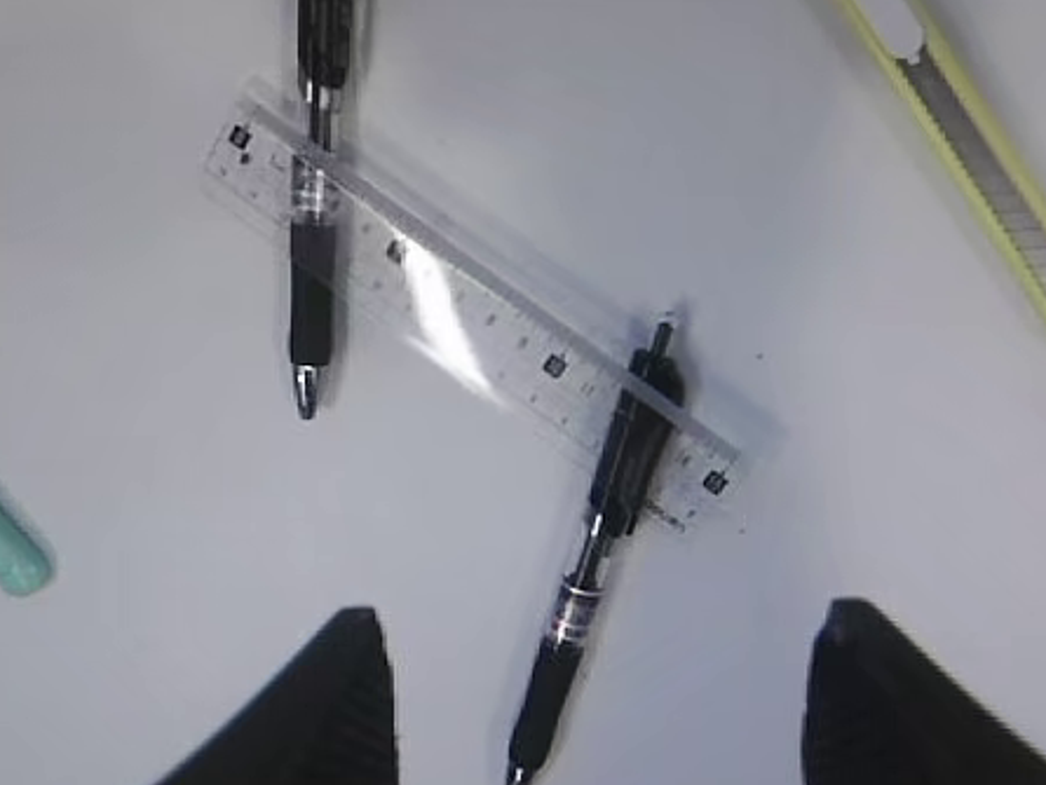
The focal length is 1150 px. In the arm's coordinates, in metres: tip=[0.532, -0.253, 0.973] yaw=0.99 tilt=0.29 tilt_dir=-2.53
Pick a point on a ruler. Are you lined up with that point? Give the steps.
Ruler: pixel (423, 277)
Going straight down, the gripper lands at: (771, 281)
Gap right in the image ~ -0.087 m
Gap up in the image ~ -0.001 m
Image right, in the arm's axes = (cos(yaw), sin(yaw)) = (cos(0.99), sin(0.99)) = (0.549, 0.836)
Image up, in the arm's axes = (-sin(yaw), cos(yaw)) = (-0.836, 0.549)
Move = gap right * image right + gap up * image up = -0.087 * (0.549, 0.836) + (-0.001) * (-0.836, 0.549) = (-0.047, -0.073) m
Goal = tip + move = (0.532, -0.253) + (-0.047, -0.073) = (0.485, -0.326) m
Length of the move = sqrt((-0.047)**2 + (-0.073)**2) = 0.087 m
Lined up (within 0.02 m)? 0.087 >= 0.02, so no
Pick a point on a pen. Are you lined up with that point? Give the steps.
Pen: pixel (636, 429)
Going straight down, the gripper lands at: (771, 281)
Gap right in the image ~ -0.030 m
Gap up in the image ~ -0.036 m
Image right, in the arm's axes = (cos(yaw), sin(yaw)) = (cos(0.99), sin(0.99)) = (0.549, 0.836)
Image up, in the arm's axes = (-sin(yaw), cos(yaw)) = (-0.836, 0.549)
Move = gap right * image right + gap up * image up = -0.030 * (0.549, 0.836) + (-0.036) * (-0.836, 0.549) = (0.014, -0.045) m
Goal = tip + move = (0.532, -0.253) + (0.014, -0.045) = (0.546, -0.298) m
Length of the move = sqrt(0.014**2 + (-0.045)**2) = 0.047 m
Lined up (within 0.02 m)? 0.047 >= 0.02, so no
